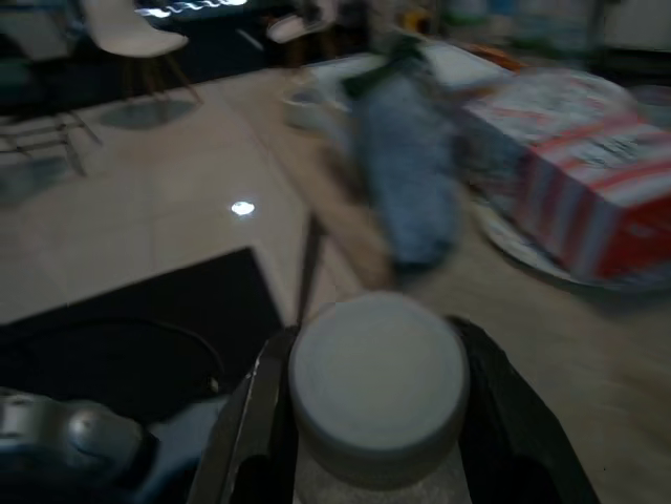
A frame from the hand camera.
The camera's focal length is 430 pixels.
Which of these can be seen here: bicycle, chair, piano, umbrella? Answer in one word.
Chair
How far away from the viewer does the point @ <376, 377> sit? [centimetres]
7.7cm
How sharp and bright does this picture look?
Dim and blurry
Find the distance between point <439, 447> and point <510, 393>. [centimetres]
1.5cm
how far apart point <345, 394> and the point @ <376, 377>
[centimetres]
0.7cm
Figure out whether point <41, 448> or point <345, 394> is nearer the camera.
point <345, 394>
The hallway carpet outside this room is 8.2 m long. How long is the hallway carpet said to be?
8.2 m
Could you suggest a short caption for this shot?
Gripper beside a cluttered table
